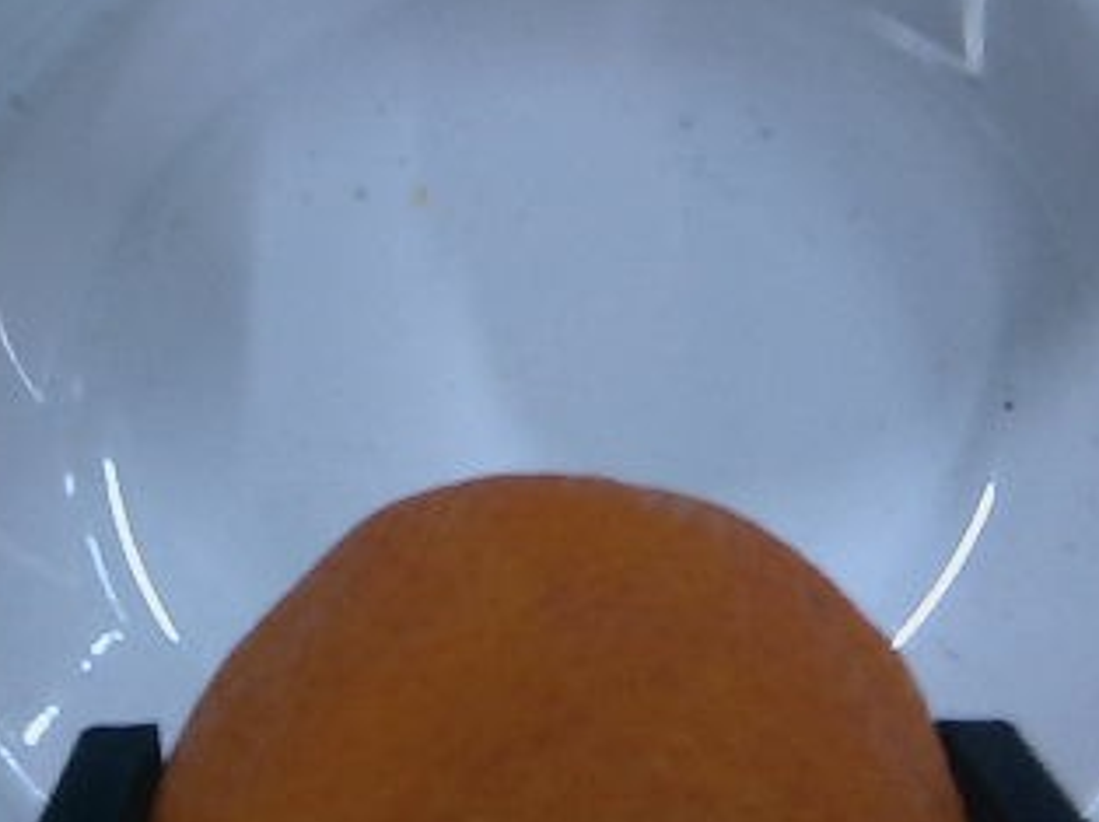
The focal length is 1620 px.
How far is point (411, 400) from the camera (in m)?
0.21
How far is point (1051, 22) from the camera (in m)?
0.17
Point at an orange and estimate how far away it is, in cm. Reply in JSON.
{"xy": [565, 767], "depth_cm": 11.9}
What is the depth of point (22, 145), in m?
0.18
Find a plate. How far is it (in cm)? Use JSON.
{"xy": [736, 15], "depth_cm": 18.7}
